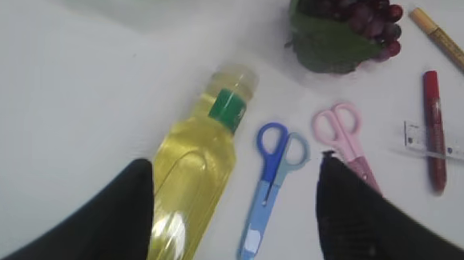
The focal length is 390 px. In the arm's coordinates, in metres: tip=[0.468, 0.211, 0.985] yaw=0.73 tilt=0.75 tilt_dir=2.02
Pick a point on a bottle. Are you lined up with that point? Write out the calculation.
Bottle: at (192, 183)
Where the gripper would land if lowered straight down: (171, 208)
Gap right in the picture ~ 0.013 m
Gap up in the picture ~ 0.016 m
Picture right, in the arm's axes = (cos(yaw), sin(yaw)) = (cos(0.73), sin(0.73)) = (0.745, 0.667)
Picture up, in the arm's axes = (-sin(yaw), cos(yaw)) = (-0.667, 0.745)
Move = gap right * picture right + gap up * picture up = 0.013 * (0.745, 0.667) + 0.016 * (-0.667, 0.745) = (-0.001, 0.021) m
New position = tip + move = (0.468, 0.211) + (-0.001, 0.021) = (0.467, 0.232) m
Length of the move = sqrt((-0.001)**2 + 0.021**2) = 0.021 m
Lined up (within 0.02 m)? 0.021 >= 0.02, so no
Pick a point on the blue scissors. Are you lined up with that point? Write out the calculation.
Blue scissors: at (268, 183)
Where the gripper would land if lowered straight down: (171, 208)
Gap right in the picture ~ 0.089 m
Gap up in the picture ~ 0.023 m
Picture right, in the arm's axes = (cos(yaw), sin(yaw)) = (cos(0.73), sin(0.73)) = (0.745, 0.667)
Picture up, in the arm's axes = (-sin(yaw), cos(yaw)) = (-0.667, 0.745)
Move = gap right * picture right + gap up * picture up = 0.089 * (0.745, 0.667) + 0.023 * (-0.667, 0.745) = (0.051, 0.076) m
New position = tip + move = (0.468, 0.211) + (0.051, 0.076) = (0.519, 0.287) m
Length of the move = sqrt(0.051**2 + 0.076**2) = 0.092 m
Lined up (within 0.02 m)? 0.092 >= 0.02, so no
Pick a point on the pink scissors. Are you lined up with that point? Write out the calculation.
Pink scissors: at (344, 138)
Where the gripper would land if lowered straight down: (171, 208)
Gap right in the picture ~ 0.168 m
Gap up in the picture ~ 0.067 m
Picture right, in the arm's axes = (cos(yaw), sin(yaw)) = (cos(0.73), sin(0.73)) = (0.745, 0.667)
Picture up, in the arm's axes = (-sin(yaw), cos(yaw)) = (-0.667, 0.745)
Move = gap right * picture right + gap up * picture up = 0.168 * (0.745, 0.667) + 0.067 * (-0.667, 0.745) = (0.080, 0.162) m
New position = tip + move = (0.468, 0.211) + (0.080, 0.162) = (0.548, 0.373) m
Length of the move = sqrt(0.080**2 + 0.162**2) = 0.181 m
Lined up (within 0.02 m)? 0.181 >= 0.02, so no
